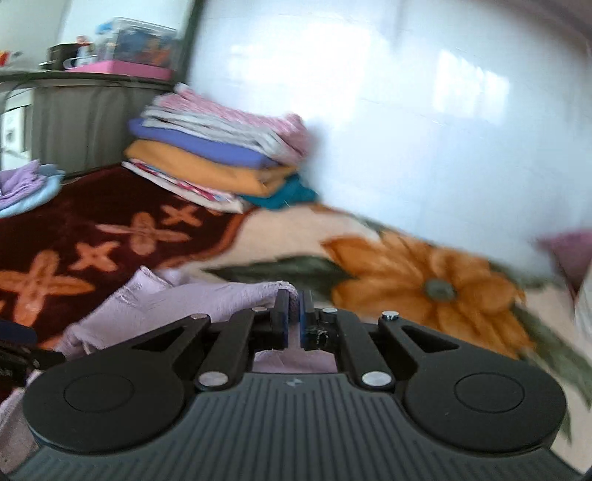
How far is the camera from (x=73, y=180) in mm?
493

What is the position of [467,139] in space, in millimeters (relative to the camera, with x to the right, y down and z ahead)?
(488, -265, 643)

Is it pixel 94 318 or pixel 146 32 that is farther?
pixel 146 32

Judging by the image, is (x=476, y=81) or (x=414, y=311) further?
(x=476, y=81)

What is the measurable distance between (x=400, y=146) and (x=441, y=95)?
20.3 cm

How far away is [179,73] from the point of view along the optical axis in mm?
797

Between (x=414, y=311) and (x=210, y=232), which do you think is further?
(x=210, y=232)

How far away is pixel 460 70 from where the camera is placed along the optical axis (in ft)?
1.89

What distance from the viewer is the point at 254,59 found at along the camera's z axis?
75.0cm

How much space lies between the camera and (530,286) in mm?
507

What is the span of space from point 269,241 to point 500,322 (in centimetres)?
50.9

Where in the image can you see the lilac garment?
[178, 303]

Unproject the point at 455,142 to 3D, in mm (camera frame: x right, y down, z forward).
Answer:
(452, -255, 660)

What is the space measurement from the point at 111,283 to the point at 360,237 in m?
0.51

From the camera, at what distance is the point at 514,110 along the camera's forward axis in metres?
0.56

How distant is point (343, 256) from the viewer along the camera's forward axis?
56.2 centimetres

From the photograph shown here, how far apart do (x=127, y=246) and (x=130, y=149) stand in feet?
1.41

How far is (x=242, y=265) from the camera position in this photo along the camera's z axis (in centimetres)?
47.5
